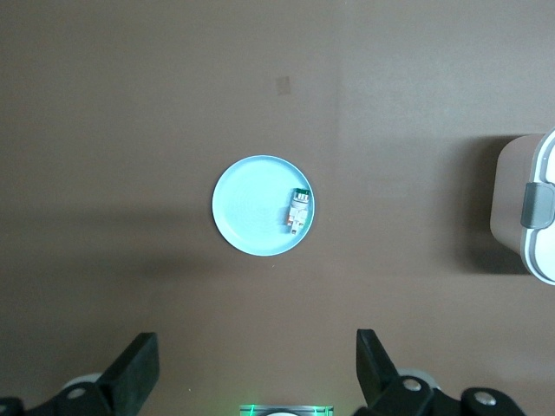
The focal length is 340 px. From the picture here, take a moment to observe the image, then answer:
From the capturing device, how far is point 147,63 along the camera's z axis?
0.585m

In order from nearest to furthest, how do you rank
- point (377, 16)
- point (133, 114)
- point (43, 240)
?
point (377, 16)
point (133, 114)
point (43, 240)

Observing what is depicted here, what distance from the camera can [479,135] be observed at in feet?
1.933

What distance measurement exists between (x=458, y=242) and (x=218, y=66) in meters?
0.541

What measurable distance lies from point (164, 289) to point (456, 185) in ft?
1.932

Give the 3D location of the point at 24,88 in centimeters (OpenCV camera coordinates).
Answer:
(-46.1, -22.1, 59.9)

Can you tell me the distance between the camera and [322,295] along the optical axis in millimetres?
655

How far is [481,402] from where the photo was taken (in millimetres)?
93

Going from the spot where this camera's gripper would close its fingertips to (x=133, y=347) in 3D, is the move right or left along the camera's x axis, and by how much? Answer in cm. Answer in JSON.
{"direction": "left", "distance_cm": 4.8}

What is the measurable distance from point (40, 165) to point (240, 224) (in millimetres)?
392

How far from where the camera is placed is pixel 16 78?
0.596m

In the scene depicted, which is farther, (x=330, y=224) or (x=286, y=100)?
(x=330, y=224)

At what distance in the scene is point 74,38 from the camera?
581 mm

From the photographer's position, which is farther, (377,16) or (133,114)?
(133,114)

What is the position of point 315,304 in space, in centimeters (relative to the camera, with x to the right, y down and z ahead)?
(6.8, 18.3, 65.9)

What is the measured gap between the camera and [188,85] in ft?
1.934

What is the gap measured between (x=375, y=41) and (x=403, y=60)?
5.9 centimetres

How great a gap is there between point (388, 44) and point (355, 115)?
0.422 feet

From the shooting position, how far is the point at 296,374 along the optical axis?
0.689m

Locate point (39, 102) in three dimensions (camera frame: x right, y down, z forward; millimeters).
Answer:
(-437, -198, 603)

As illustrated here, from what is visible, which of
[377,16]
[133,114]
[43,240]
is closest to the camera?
[377,16]

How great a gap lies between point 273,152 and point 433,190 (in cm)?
29.9

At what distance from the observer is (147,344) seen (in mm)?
139

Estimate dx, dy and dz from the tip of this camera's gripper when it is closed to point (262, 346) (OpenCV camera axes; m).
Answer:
(-0.027, 0.211, 0.516)

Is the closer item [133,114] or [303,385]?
[133,114]

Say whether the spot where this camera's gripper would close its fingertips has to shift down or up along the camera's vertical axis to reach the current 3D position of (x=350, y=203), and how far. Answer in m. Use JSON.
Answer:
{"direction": "up", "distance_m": 0.078}

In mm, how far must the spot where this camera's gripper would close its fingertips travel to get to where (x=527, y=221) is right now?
471
